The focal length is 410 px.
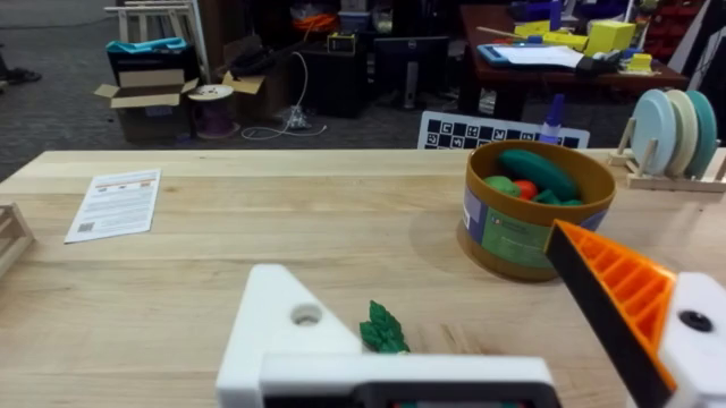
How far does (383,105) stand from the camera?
11.256 feet

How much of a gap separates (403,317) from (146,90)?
304.0 cm

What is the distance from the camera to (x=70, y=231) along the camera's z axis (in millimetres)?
489

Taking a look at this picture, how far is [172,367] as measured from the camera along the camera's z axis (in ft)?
1.085

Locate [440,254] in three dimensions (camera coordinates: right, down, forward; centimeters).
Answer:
(8.9, 5.1, 45.2)

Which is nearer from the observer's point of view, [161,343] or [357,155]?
[161,343]

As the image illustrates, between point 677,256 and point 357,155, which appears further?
point 357,155

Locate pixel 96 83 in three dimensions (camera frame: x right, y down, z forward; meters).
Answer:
(-2.401, -1.143, 3.772)

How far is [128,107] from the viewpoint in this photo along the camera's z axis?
8.707 feet

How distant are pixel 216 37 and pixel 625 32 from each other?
293.1 cm

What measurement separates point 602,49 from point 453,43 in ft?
8.055

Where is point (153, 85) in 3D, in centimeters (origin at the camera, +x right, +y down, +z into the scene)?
(-145.0, -86.4, 290.5)

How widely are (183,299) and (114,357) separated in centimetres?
7.3

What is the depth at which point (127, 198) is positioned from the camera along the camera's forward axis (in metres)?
0.551

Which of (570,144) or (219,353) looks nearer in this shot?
(219,353)

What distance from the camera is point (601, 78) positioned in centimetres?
138.7

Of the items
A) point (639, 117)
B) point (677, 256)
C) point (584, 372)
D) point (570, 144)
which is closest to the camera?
point (584, 372)

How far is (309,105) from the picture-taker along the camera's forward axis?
3.279 m

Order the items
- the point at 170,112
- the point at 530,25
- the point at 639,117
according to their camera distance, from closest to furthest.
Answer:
the point at 639,117
the point at 530,25
the point at 170,112

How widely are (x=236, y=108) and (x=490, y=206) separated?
2.881 meters

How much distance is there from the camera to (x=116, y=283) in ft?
1.356

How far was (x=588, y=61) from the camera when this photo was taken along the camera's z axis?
1.373 metres

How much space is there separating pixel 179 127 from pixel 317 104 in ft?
3.363
